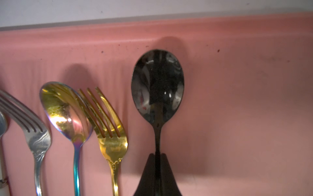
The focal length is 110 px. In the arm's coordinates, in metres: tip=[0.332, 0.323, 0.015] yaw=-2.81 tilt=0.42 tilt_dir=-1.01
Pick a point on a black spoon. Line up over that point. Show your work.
Black spoon: at (157, 85)
Going straight down, the gripper lands at: (157, 159)
Offset right in the image ~ 0.001 m
Offset up in the image ~ 0.059 m
Image right, in the arm's axes = (cos(yaw), sin(yaw)) = (cos(-2.81), sin(-2.81)) = (-0.946, -0.326)
Image up, in the arm's axes = (-sin(yaw), cos(yaw)) = (0.326, -0.946)
Move = offset right * image right + offset up * image up = 0.001 * (-0.946, -0.326) + 0.059 * (0.326, -0.946) = (0.018, -0.056) m
New position = tip + move = (0.332, 0.323) + (0.018, -0.056) = (0.350, 0.267) m
Length of the move = sqrt(0.018**2 + (-0.056)**2) = 0.059 m
Lined up already (within 0.02 m)? 0.059 >= 0.02, so no
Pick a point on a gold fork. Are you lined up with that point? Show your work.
Gold fork: at (111, 144)
Going straight down, the gripper lands at: (157, 159)
Offset right in the image ~ -0.040 m
Offset up in the image ~ 0.012 m
Image right, in the arm's axes = (cos(yaw), sin(yaw)) = (cos(-2.81), sin(-2.81)) = (-0.946, -0.326)
Image up, in the arm's axes = (-sin(yaw), cos(yaw)) = (0.326, -0.946)
Move = offset right * image right + offset up * image up = -0.040 * (-0.946, -0.326) + 0.012 * (0.326, -0.946) = (0.042, 0.002) m
New position = tip + move = (0.332, 0.323) + (0.042, 0.002) = (0.374, 0.325) m
Length of the move = sqrt(0.042**2 + 0.002**2) = 0.042 m
Lined up (within 0.02 m)? 0.042 >= 0.02, so no
